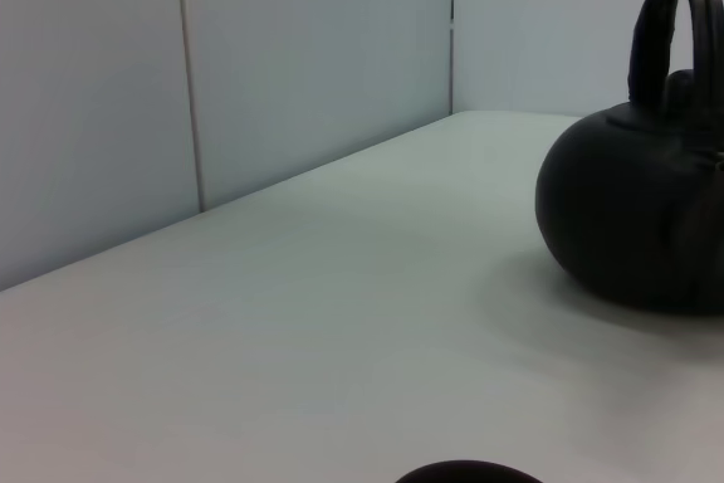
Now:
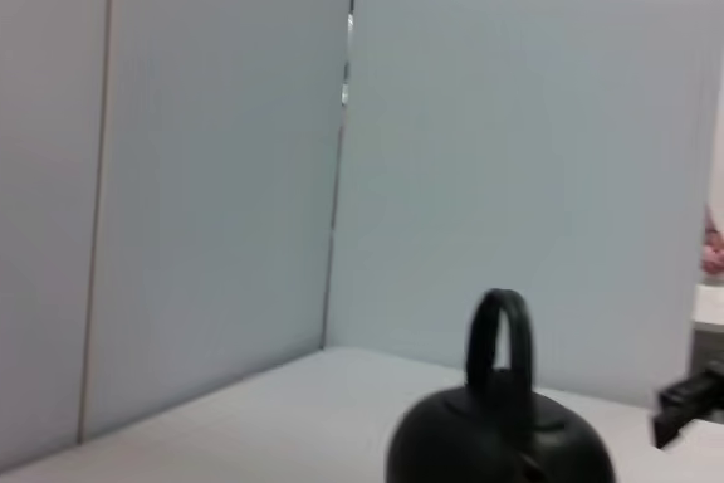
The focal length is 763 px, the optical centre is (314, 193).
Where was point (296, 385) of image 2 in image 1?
[424, 147]
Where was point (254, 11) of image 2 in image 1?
out of view
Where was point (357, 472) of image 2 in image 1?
[499, 219]
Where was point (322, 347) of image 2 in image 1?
[451, 112]
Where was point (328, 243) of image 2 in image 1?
out of view
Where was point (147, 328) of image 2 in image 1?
[257, 93]
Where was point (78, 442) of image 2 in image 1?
[200, 210]
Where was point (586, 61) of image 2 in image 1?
out of view
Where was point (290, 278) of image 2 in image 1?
[409, 37]
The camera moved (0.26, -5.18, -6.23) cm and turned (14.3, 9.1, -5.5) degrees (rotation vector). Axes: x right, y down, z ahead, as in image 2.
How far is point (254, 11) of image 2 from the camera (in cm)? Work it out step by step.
In image 1: out of view, so can't triangulate
Estimated depth ≈ 73.1 cm
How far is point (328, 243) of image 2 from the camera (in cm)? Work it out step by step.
In image 1: out of view, so can't triangulate
Estimated depth ≈ 92.3 cm
